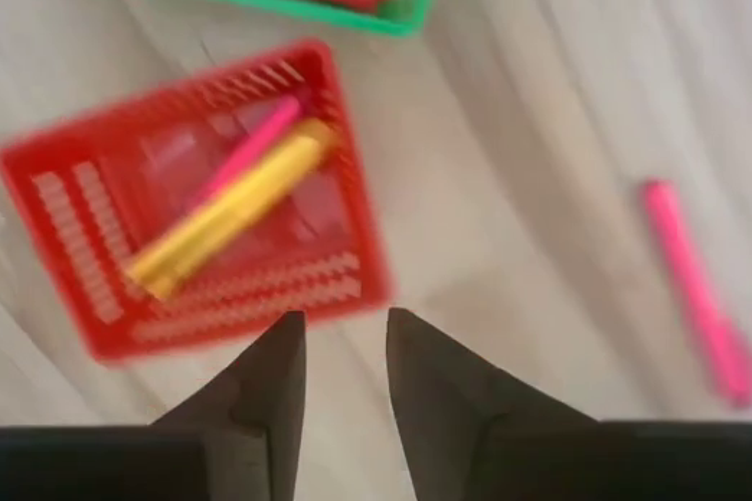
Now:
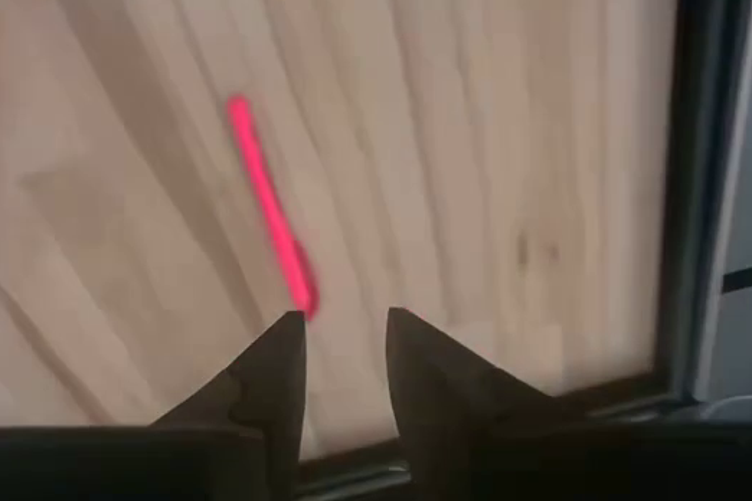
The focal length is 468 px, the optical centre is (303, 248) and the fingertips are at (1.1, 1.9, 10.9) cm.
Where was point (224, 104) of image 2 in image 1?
[632, 190]
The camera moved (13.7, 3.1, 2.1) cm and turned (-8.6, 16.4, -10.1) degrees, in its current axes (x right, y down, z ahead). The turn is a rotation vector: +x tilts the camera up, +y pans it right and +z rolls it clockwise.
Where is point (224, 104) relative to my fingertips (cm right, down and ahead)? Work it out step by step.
In image 1: (632, 190)
Lens distortion: small
Corrected for the turn = (632, 190) rotated by (8.6, -16.4, 10.1) degrees = (476, 172)
Parallax in x = 476 - 224 = 252 px
Pixels from centre = 476 - 303 = 173 px
Depth = (focal length * move right - pixels from centre * move ahead) / parallax = (468 * 13.7 - 173 * 2.1) / 252 = (6411.6 - 363.3) / 252 = 6048.3 / 252 = 24.0 cm
Right of the camera = (x - centre x) * depth / focal length = (224 - 303) * 24.0 / 468 = -4.1 cm
Down from the camera = (y - centre y) * depth / focal length = (104 - 248) * 24.0 / 468 = -7.4 cm
Offset = (right, down, depth) - fingertips = (-4.1, -7.4, 24.0) - (1.1, 1.9, 10.9) = (-5.2, -9.3, 13.1) cm
Between the fingers? no
